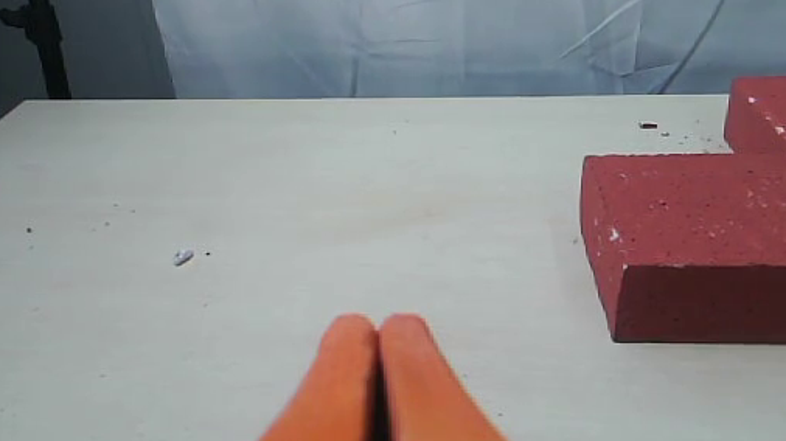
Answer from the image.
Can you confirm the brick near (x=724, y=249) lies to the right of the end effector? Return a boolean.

True

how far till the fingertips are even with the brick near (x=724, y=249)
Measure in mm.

252 mm ahead.

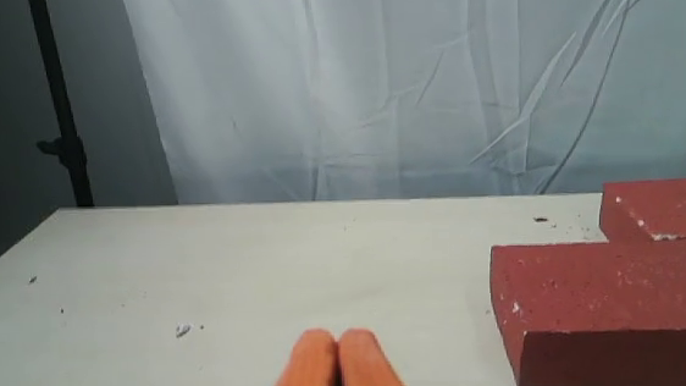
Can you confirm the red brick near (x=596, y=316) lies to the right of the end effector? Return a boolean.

True

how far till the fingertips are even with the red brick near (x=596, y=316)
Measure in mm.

249 mm ahead.

